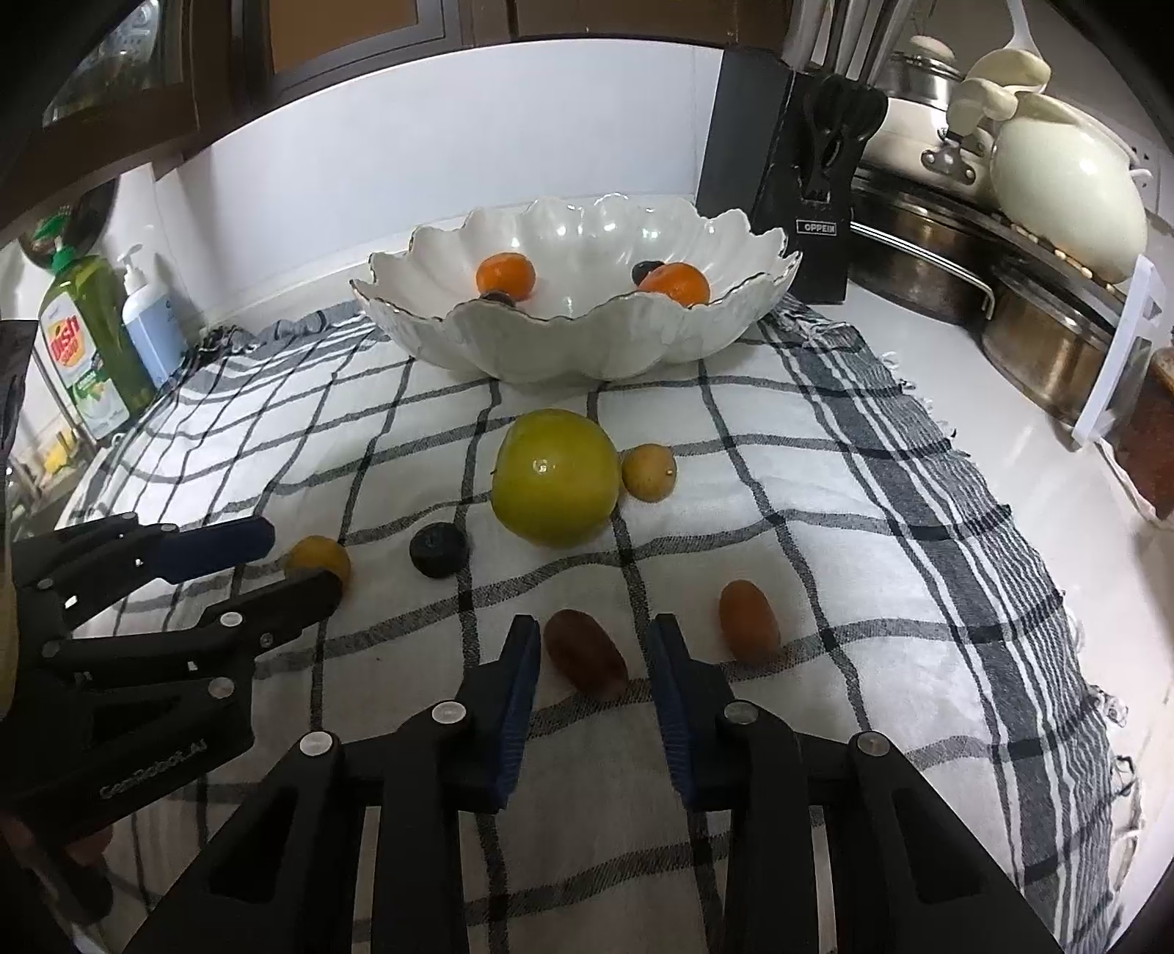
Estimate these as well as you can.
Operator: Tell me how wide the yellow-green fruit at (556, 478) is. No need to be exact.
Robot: Around 42 mm
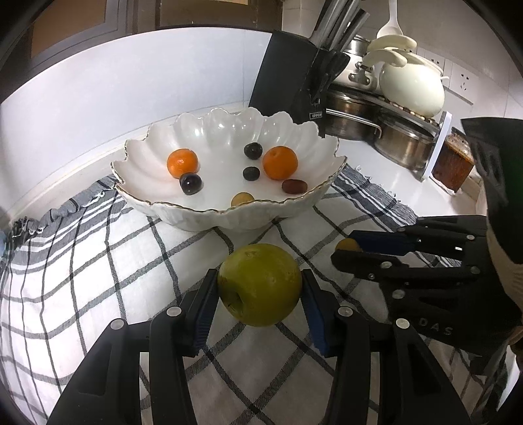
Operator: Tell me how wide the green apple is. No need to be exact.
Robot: Around 45 mm
